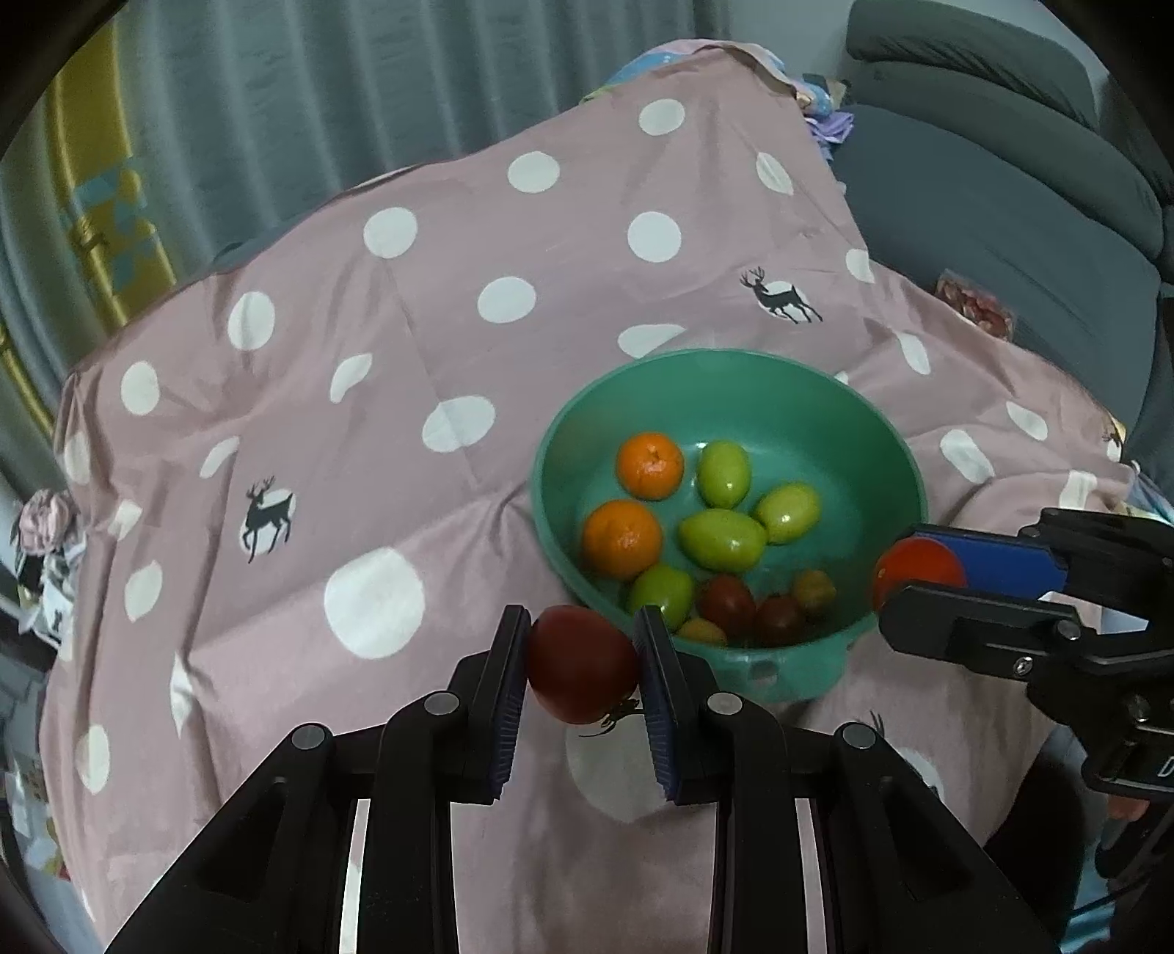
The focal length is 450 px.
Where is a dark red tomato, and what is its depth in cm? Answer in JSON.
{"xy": [584, 661], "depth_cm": 10.0}
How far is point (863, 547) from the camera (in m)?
0.233
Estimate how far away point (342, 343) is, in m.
0.458
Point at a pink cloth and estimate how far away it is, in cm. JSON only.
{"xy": [441, 331], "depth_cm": 46.5}
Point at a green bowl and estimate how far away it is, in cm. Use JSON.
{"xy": [874, 434], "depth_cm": 22.4}
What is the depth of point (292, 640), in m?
0.238
